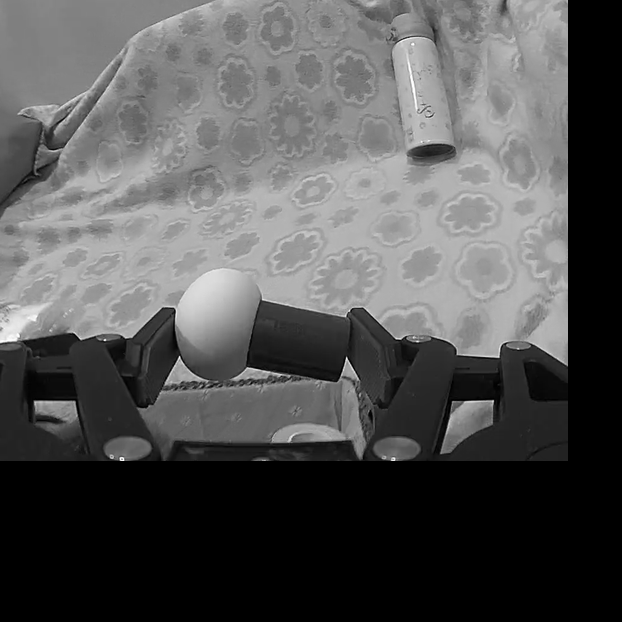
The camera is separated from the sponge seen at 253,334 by 13 cm.
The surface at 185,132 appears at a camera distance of 65 cm.
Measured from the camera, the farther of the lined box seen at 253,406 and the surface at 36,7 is the surface at 36,7.
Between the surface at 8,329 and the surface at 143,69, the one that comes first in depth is the surface at 8,329.
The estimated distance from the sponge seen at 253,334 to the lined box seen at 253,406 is 24 cm.
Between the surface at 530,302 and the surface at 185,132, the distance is 51 cm.
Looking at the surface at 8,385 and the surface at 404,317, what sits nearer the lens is the surface at 8,385.
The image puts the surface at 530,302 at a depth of 31 cm.
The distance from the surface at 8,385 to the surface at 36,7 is 80 cm.
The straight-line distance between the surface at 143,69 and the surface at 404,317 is 52 cm.
